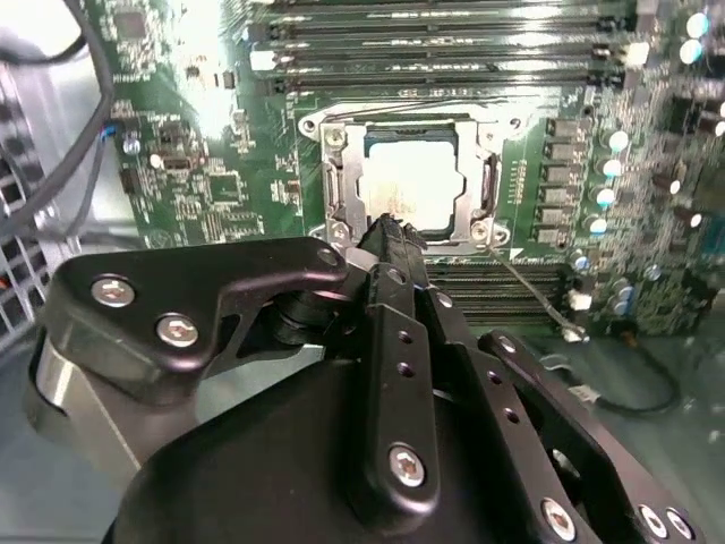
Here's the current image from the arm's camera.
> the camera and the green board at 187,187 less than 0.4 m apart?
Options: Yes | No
Yes
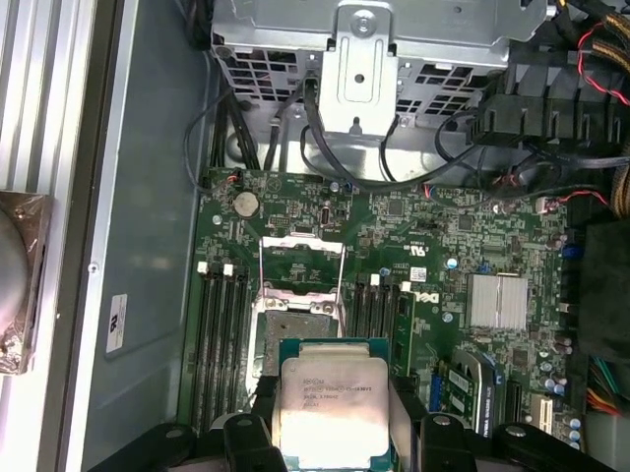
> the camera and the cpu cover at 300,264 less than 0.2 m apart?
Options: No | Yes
No
